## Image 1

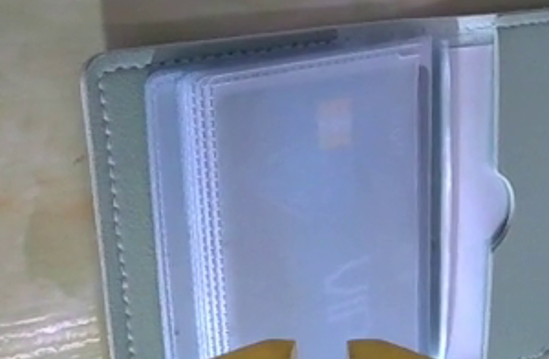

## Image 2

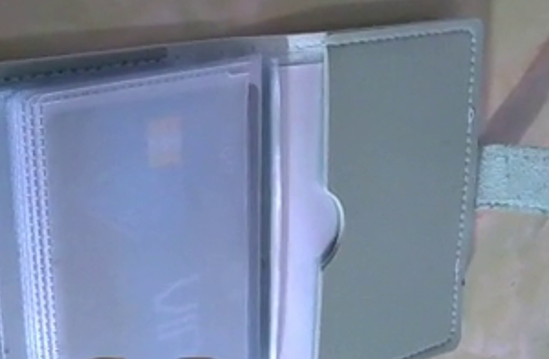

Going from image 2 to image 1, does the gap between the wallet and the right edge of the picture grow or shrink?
Shrink

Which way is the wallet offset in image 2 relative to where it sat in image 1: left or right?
Left

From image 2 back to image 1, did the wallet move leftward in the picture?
No

